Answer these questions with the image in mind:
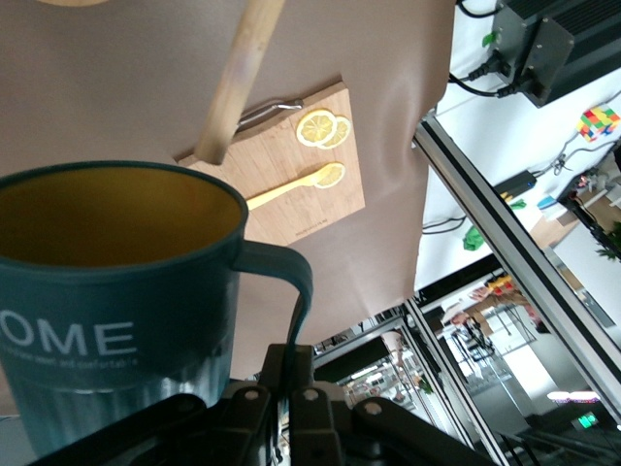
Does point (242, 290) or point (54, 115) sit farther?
point (242, 290)

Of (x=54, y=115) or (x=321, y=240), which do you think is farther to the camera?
(x=321, y=240)

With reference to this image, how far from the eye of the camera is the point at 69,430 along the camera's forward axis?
11.3cm

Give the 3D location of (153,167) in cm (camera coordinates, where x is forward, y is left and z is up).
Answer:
(15.9, 6.8, 2.9)

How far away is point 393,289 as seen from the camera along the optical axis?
1503 millimetres

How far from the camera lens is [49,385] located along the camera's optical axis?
0.105 meters

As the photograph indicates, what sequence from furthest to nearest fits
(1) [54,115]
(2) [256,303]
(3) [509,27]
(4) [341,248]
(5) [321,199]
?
1. (2) [256,303]
2. (4) [341,248]
3. (5) [321,199]
4. (3) [509,27]
5. (1) [54,115]

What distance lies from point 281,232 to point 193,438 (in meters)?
0.617

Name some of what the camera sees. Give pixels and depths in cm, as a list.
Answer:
- cup (107, 319): 9.4 cm
- handle (303, 281): 12.4 cm

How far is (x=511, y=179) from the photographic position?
1.053m

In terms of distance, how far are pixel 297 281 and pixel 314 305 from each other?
1.147 m

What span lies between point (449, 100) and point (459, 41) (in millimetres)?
119

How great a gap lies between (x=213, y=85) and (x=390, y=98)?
25.5cm

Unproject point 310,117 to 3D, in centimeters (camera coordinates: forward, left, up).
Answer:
(49.0, 0.3, 15.5)

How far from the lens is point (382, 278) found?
1314 mm

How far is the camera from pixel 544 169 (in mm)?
1092

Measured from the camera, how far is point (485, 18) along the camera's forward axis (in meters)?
0.516

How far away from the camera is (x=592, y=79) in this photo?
525 mm
